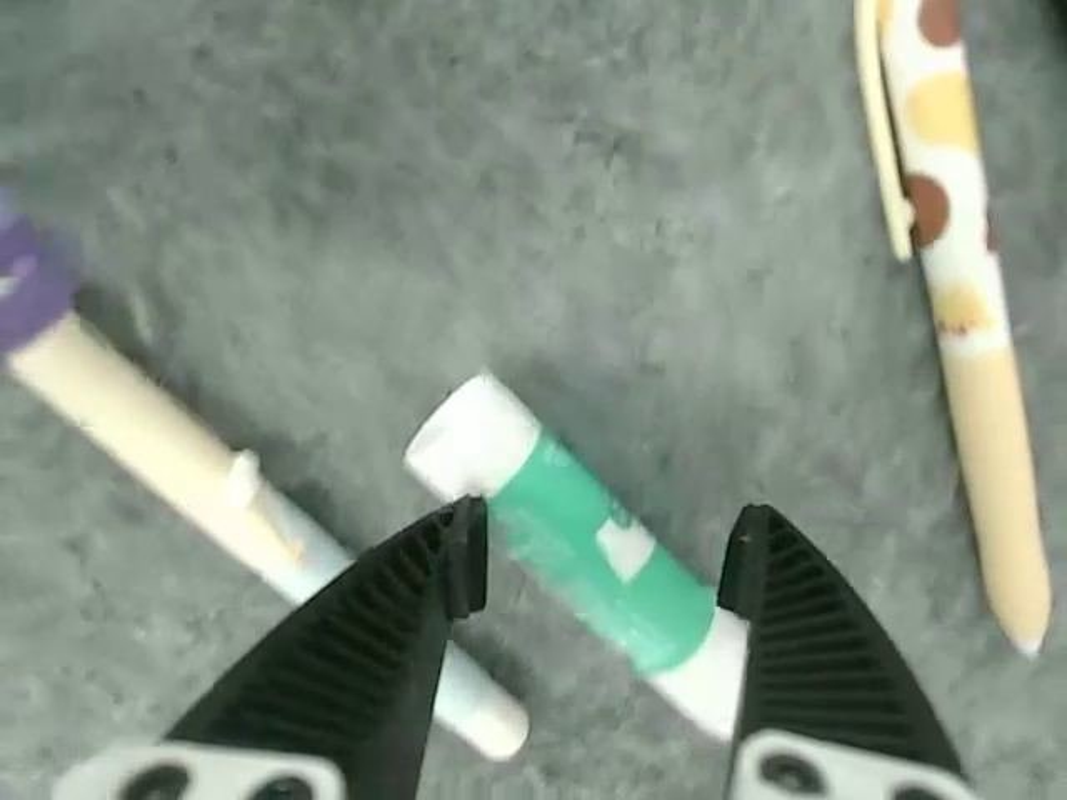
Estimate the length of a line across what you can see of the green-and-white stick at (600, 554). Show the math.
True size: about 2.0 cm
Opposite edges: (559, 601), (633, 517)
Apparent size = sqrt((633 - 559)^2 + (601 - 517)^2) = 112 px
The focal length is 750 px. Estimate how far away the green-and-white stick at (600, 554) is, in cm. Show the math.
Distance from the camera = focal length * true size / apparent size = 750 * 2.0 / 112 = 13.4 cm
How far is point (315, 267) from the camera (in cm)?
12.6
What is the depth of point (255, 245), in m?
0.12
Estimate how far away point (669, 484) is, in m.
0.14
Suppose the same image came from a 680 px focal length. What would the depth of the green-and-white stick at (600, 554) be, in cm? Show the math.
Distance from the camera = focal length * true size / apparent size = 680 * 2.0 / 112 = 12.1 cm
